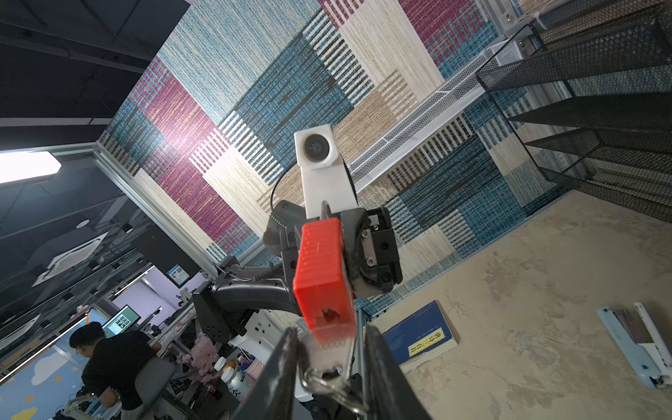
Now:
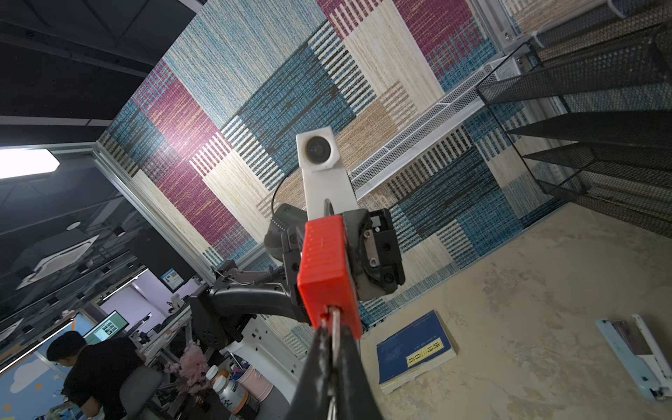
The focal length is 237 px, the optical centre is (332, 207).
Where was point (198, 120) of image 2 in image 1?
[196, 116]
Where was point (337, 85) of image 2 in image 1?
[334, 76]
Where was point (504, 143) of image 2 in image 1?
[506, 130]
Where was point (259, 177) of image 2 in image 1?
[259, 173]
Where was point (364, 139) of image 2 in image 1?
[362, 131]
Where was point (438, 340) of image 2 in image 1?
[439, 330]
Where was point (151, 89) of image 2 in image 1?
[147, 87]
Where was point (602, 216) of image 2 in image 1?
[607, 203]
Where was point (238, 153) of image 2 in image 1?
[237, 149]
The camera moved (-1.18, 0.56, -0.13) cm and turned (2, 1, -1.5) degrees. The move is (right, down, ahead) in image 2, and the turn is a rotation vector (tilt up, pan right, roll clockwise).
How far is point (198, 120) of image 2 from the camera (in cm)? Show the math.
Match in image 1: (196, 116)
Lens distortion: small
Without the rotation = (196, 116) rotated by (-2, -1, 1.5) degrees = (195, 121)
Shift in x = 195 - 198 = -3 px, too small to triangulate
Depth: about 66.5 cm
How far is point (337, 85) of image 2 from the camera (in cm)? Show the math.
Match in image 1: (334, 76)
Lens distortion: small, but non-square pixels can throw off triangulation
Depth: about 62.1 cm
